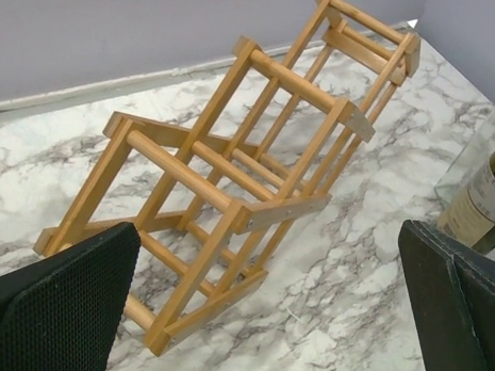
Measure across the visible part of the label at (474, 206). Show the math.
Physical size: about 5.2 cm
Opposite edges: (459, 192), (494, 225)
Size in pixels = sqrt((494 - 459)^2 + (225 - 192)^2) = 48 px
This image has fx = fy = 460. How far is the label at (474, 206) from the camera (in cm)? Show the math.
Distance = focal length * physical size / size in pixels = 460 * 5.2 / 48 = 49.8 cm
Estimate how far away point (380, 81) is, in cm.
50.4
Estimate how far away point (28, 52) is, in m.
0.595
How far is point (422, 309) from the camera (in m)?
0.130
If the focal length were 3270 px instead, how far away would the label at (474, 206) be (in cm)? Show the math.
Distance = focal length * physical size / size in pixels = 3270 * 5.2 / 48 = 354.2 cm
